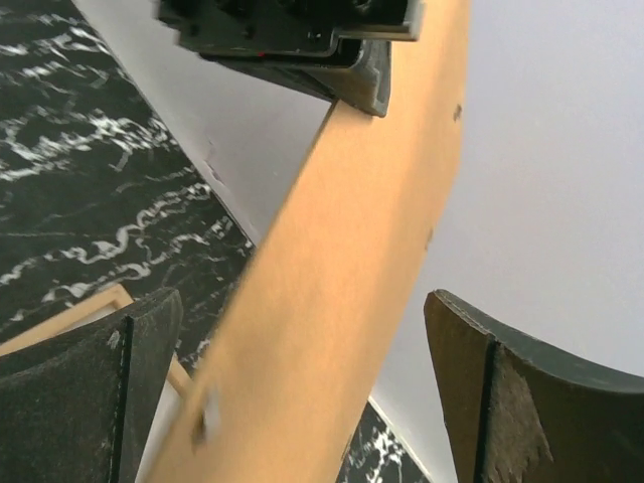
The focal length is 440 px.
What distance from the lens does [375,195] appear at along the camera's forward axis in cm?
22.0

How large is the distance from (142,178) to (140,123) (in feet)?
0.325

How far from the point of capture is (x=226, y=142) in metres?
0.648

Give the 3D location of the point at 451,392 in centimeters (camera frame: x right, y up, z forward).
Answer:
(3.6, -4.2, 12.0)

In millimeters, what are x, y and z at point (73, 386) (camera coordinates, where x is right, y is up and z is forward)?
(-48, -28, 84)

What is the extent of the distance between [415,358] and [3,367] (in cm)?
61.4

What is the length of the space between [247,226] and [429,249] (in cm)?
27.8

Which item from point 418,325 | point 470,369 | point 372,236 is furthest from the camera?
point 418,325

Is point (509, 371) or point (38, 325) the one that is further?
point (38, 325)

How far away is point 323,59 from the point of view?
0.119m

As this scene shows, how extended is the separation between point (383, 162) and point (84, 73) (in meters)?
0.557

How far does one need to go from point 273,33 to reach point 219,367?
9.8 centimetres

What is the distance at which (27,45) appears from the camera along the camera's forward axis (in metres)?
0.558

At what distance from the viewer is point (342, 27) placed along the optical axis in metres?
0.107

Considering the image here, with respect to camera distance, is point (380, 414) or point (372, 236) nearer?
point (372, 236)

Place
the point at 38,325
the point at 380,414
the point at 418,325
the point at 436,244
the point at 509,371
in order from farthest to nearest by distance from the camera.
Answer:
the point at 380,414, the point at 418,325, the point at 436,244, the point at 38,325, the point at 509,371

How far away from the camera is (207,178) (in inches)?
26.26

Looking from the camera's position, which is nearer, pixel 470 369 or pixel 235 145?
pixel 470 369

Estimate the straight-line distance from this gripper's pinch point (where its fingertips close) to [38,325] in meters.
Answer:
0.373

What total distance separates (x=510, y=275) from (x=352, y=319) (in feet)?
1.212

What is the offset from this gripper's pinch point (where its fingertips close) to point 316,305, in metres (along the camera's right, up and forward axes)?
(0.005, -0.008, 0.038)

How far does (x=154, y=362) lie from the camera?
125 mm

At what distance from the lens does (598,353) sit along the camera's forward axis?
1.711 feet

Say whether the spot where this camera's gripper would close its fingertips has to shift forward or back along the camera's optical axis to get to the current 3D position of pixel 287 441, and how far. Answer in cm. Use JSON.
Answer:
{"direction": "forward", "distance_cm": 4.4}

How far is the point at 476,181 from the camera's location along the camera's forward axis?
1.661 feet

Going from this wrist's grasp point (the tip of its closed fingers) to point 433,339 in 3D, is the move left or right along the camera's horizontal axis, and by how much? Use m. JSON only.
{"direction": "right", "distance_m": 0.043}

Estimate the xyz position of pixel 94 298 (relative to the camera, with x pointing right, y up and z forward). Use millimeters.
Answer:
(-238, -59, 453)
